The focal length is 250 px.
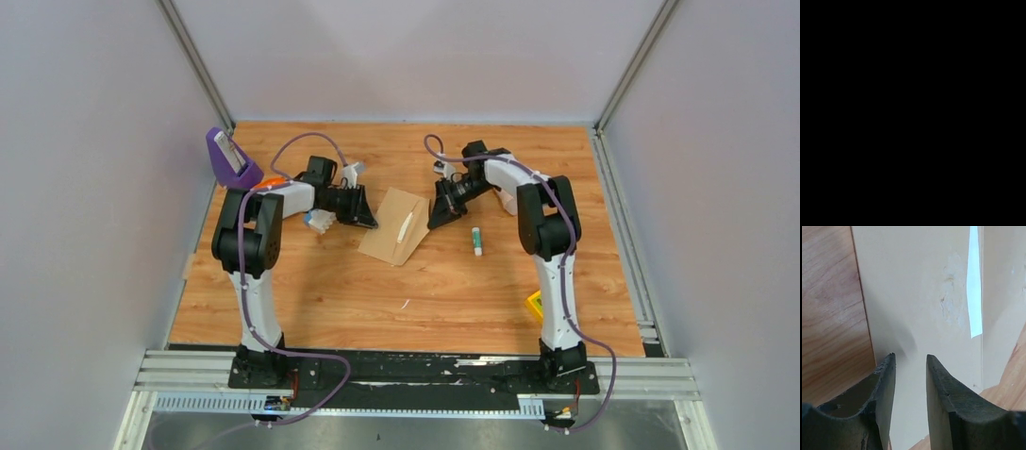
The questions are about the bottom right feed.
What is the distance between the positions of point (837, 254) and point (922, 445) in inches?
6.22

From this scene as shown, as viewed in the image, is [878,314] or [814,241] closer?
[814,241]

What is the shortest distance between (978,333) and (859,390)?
0.145 m

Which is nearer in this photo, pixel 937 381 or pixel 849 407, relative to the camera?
pixel 849 407

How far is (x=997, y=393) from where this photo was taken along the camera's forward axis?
0.274 meters

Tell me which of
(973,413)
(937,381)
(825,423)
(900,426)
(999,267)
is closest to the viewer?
(825,423)

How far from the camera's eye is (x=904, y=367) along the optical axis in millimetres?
163

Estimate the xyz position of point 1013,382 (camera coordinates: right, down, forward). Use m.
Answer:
(0.117, 0.052, 0.294)

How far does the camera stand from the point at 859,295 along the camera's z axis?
129mm

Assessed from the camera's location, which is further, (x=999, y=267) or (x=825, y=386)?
(x=999, y=267)

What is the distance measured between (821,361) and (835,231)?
0.205ft

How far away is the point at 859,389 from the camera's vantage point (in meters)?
0.091

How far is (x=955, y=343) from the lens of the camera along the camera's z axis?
0.193 meters

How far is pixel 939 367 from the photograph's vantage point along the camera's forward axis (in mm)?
118

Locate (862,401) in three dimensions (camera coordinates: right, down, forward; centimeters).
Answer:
(-1.6, 2.0, 8.0)

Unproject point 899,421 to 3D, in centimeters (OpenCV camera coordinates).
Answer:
(-1.0, 5.8, 17.5)

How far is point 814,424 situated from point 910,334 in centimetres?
12.7

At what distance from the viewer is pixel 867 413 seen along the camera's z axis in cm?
6.9

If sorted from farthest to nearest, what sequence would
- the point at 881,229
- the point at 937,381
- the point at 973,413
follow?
the point at 881,229 → the point at 937,381 → the point at 973,413

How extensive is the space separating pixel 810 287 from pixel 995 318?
0.546 ft

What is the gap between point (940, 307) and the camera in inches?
6.75

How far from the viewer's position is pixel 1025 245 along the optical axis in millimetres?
233

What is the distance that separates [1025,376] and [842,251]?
28.5cm
